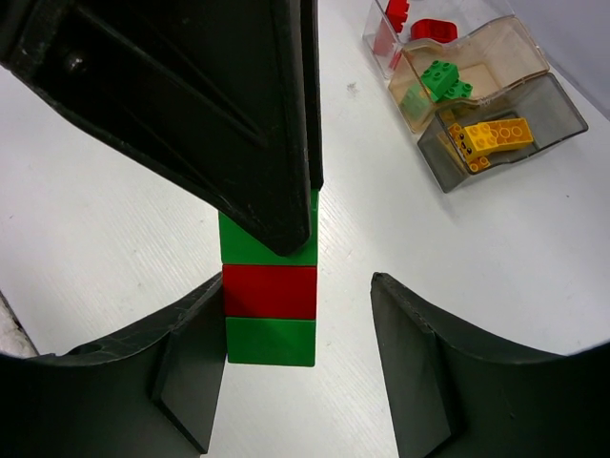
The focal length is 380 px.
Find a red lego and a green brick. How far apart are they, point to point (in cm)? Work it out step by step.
Red lego: at (441, 31), depth ≈ 47.6 cm
Green brick: at (257, 341), depth ≈ 13.4 cm
Offset across the image ≈ 35.1 cm
Depth offset = 47.6 - 13.4 = 34.2 cm
Straight-line distance = sqrt(offset across the image^2 + depth offset^2) = sqrt(35.1^2 + 34.2^2) = 49.0 cm
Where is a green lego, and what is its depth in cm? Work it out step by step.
Pixel: (441, 73)
Edges: (429, 65), (451, 86)
Apparent size = sqrt((451 - 429)^2 + (86 - 65)^2) = 30 px
Real size ≈ 3.7 cm
Depth = focal length * real size / apparent size = 380 * 3.7 / 30 = 46.9 cm
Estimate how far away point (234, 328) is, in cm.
13.3
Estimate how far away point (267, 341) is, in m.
0.134
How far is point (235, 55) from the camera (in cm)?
8.5
